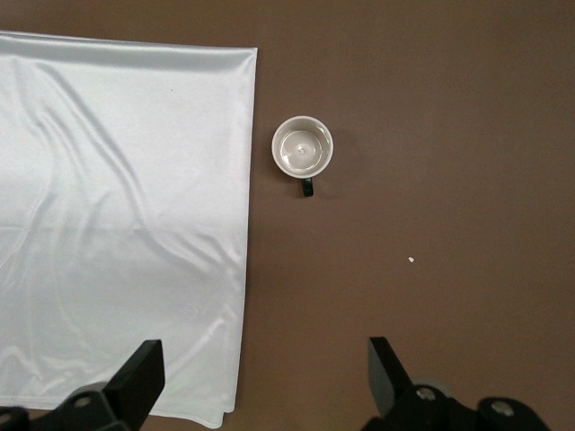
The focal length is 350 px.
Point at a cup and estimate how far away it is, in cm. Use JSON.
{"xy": [302, 143], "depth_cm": 61.6}
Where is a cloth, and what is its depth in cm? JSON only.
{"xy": [127, 135], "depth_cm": 62.1}
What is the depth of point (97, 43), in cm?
60.4
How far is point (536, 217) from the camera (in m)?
0.621
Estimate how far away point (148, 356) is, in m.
0.134
